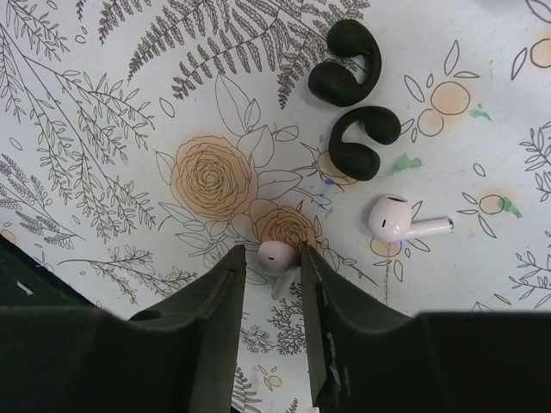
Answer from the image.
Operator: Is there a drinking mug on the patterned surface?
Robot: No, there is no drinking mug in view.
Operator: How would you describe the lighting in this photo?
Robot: Rather dim, with muted colours
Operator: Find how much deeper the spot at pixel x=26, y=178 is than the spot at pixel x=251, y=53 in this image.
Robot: 49 millimeters.
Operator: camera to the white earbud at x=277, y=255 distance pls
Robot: 148 millimeters.
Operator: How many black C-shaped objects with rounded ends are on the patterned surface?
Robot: There are two black C-shaped objects.
